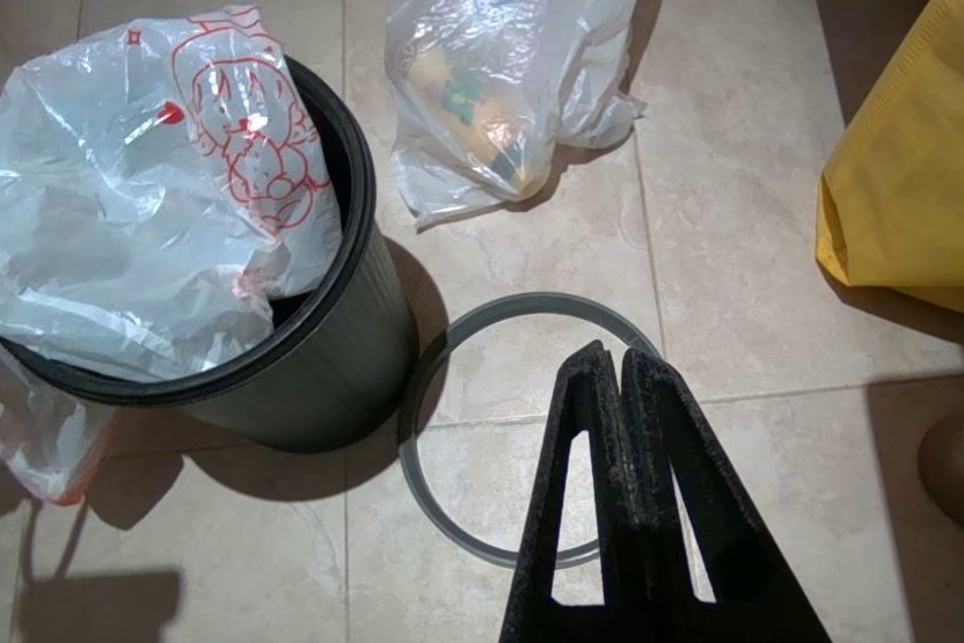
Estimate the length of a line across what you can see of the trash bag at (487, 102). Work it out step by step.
Physical span: about 22.9 cm
Edge pixels: (396, 104), (635, 99)
Span in the image = sqrt((635 - 396)^2 + (104 - 99)^2) = 239 px
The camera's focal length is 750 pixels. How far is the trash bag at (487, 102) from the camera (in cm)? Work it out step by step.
Depth = focal length * physical span / span in the image = 750 * 22.9 / 239 = 71.9 cm
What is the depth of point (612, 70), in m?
0.683
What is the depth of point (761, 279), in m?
0.705
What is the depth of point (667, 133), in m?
0.747
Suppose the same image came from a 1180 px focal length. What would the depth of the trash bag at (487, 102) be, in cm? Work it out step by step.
Depth = focal length * physical span / span in the image = 1180 * 22.9 / 239 = 113.1 cm
